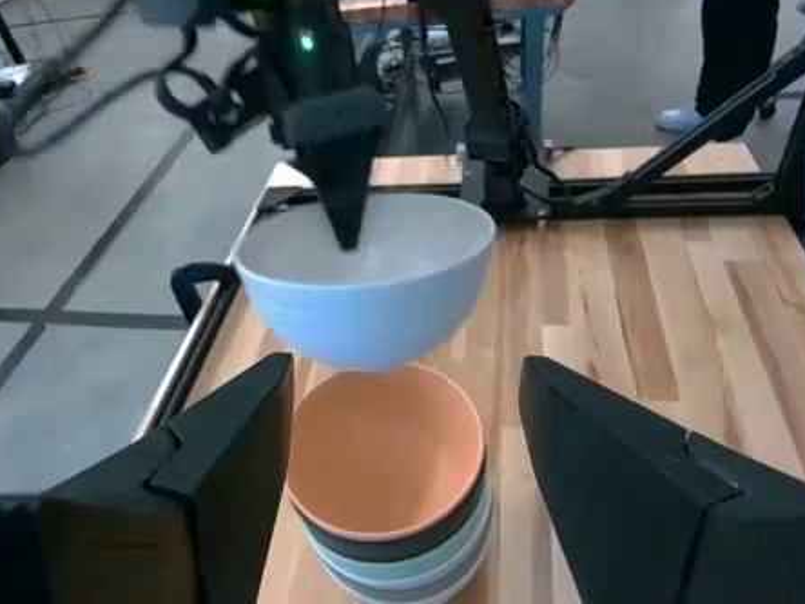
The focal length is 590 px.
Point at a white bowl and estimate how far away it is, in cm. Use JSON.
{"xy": [363, 305], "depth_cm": 27.0}
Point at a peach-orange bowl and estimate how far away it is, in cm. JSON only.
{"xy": [387, 456], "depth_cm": 44.0}
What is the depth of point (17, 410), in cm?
189.1
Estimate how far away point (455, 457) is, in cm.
42.1
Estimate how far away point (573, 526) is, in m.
0.085
